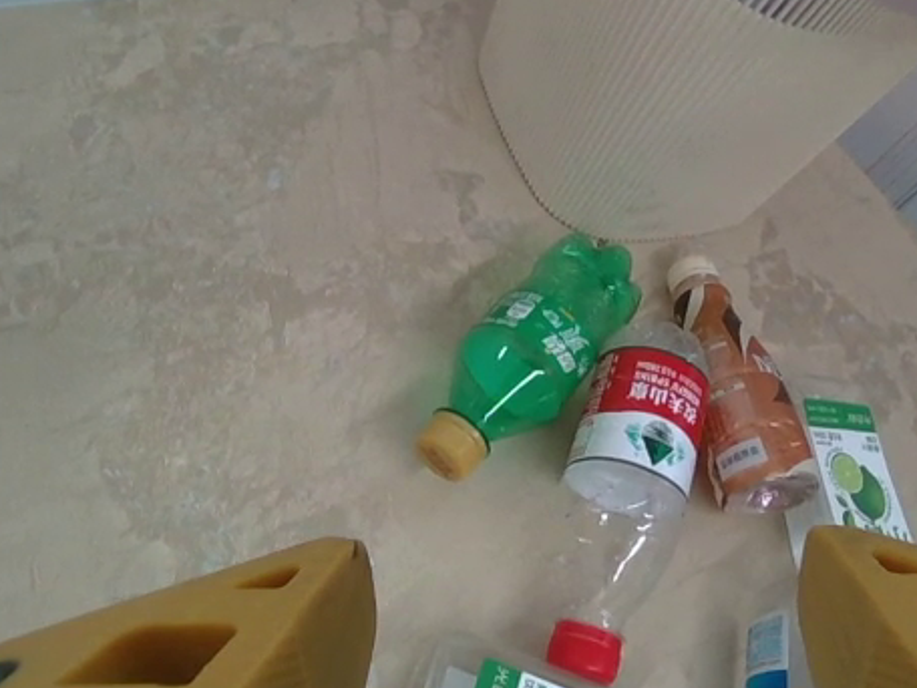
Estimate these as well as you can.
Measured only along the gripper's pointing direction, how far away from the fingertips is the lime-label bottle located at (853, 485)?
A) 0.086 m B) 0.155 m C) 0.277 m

C) 0.277 m

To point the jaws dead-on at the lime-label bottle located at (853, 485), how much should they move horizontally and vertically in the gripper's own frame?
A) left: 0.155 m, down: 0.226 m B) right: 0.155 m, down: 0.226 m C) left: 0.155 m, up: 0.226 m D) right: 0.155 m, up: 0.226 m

B) right: 0.155 m, down: 0.226 m

